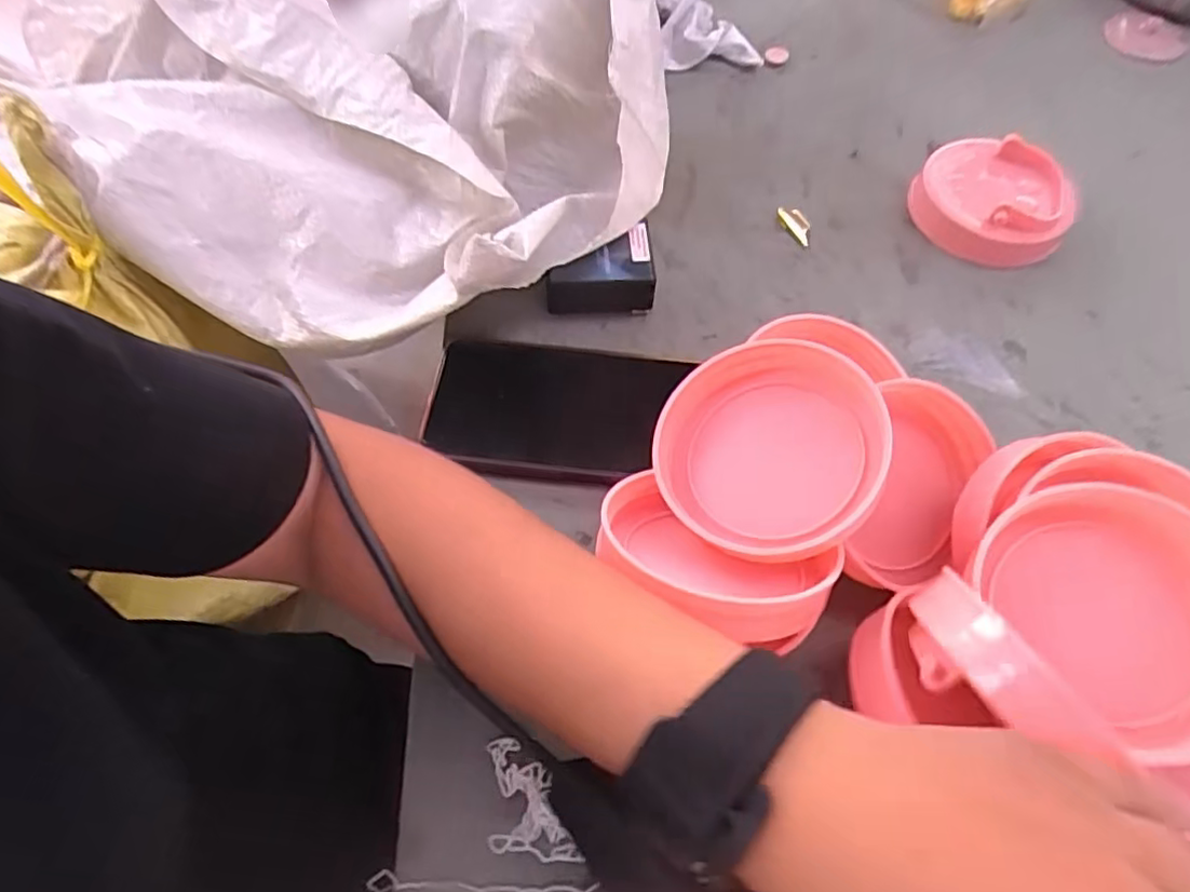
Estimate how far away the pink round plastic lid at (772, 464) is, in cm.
30.3
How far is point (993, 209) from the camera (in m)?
0.41
